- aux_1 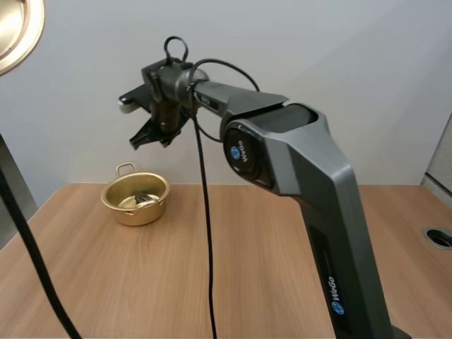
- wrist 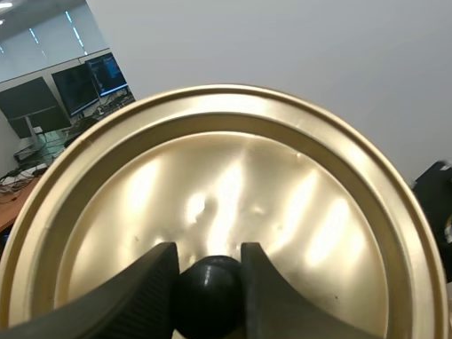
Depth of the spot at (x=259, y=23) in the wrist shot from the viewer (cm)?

49.0

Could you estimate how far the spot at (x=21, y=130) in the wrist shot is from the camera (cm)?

277.4

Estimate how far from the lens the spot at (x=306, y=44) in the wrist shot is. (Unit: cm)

47.8

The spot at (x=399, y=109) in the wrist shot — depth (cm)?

46.7

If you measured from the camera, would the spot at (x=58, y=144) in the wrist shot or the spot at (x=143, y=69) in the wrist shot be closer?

spot at (x=143, y=69) in the wrist shot

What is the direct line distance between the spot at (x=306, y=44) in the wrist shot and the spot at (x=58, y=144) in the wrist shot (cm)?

270.2

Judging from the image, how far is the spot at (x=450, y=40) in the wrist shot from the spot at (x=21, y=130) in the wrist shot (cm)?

301.9

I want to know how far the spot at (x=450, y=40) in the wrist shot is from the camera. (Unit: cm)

40.4

